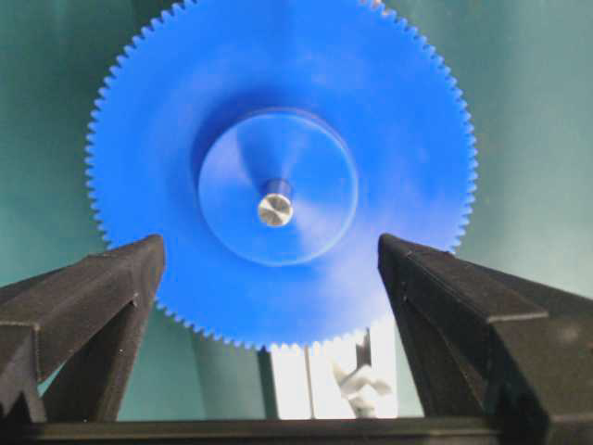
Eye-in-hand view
Depth-wise, of the large gear at (x=186, y=121) and the point at (x=480, y=247), the nearer is the large gear at (x=186, y=121).
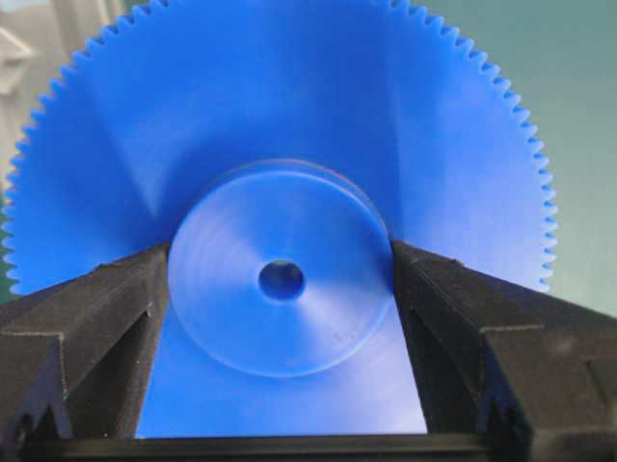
Depth-wise, of the point at (x=607, y=157) and the point at (x=556, y=315), the nearer is the point at (x=556, y=315).
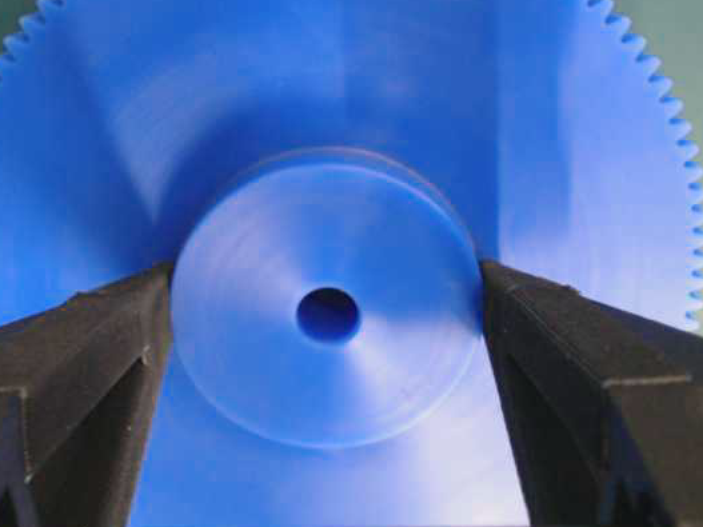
Depth-wise, of the point at (x=272, y=34) and the point at (x=38, y=362), the nearer is the point at (x=38, y=362).
